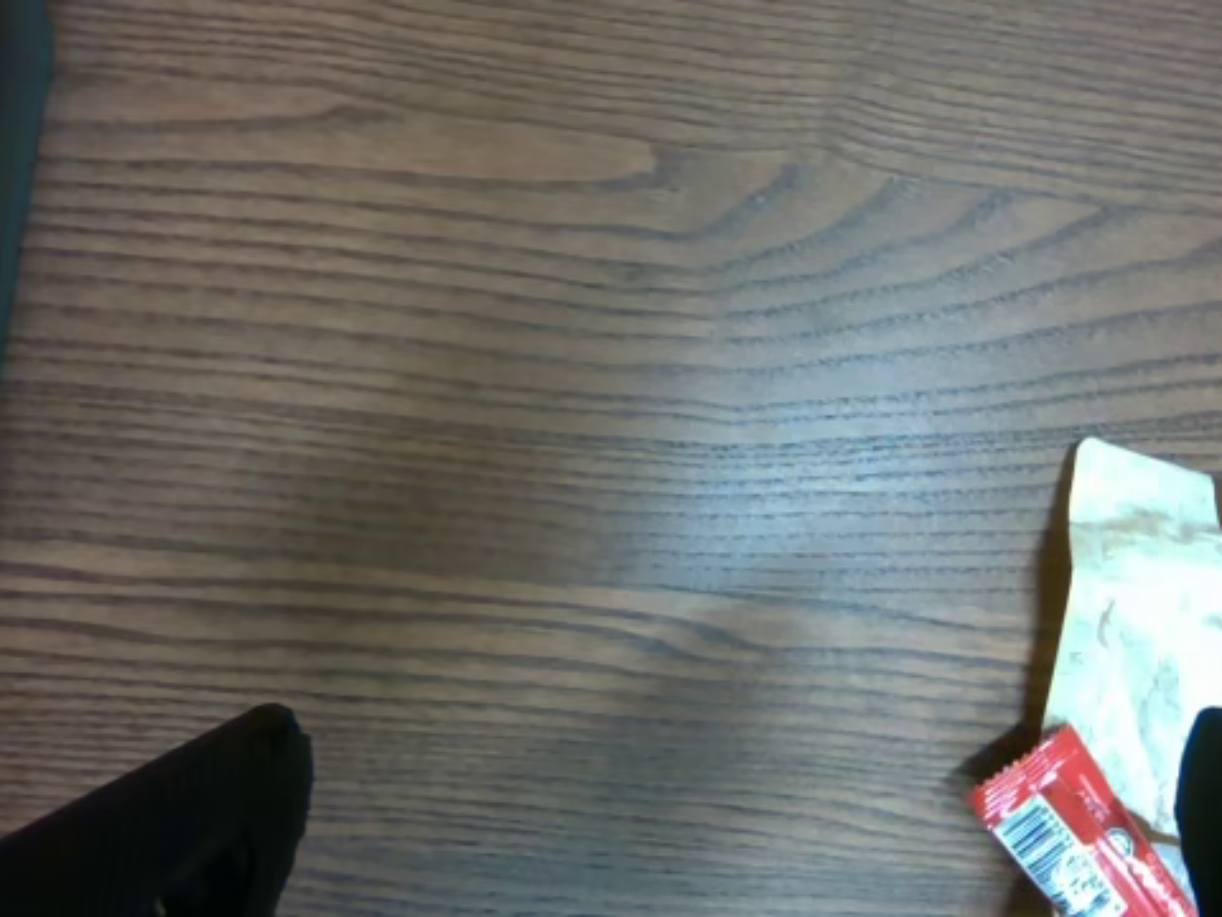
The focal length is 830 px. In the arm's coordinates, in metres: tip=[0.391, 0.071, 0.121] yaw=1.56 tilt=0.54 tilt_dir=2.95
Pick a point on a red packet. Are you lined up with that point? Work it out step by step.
Red packet: pixel (1050, 811)
Going straight down, the gripper lands at: (679, 623)
Error right in the picture ≈ 0.095 m
Error up in the picture ≈ -0.047 m
Picture right, in the arm's axes = (cos(yaw), sin(yaw)) = (cos(1.56), sin(1.56)) = (0.011, 1.000)
Picture up, in the arm's axes = (-sin(yaw), cos(yaw)) = (-1.000, 0.011)
Move = error right * picture right + error up * picture up = 0.095 * (0.011, 1.000) + (-0.047) * (-1.000, 0.011) = (0.048, 0.094) m
Goal = tip + move = (0.391, 0.071) + (0.048, 0.094) = (0.439, 0.165) m
Length of the move = sqrt(0.048^2 + 0.094^2) = 0.106 m
Lined up (within 0.02 m)? 0.106 >= 0.02, so no
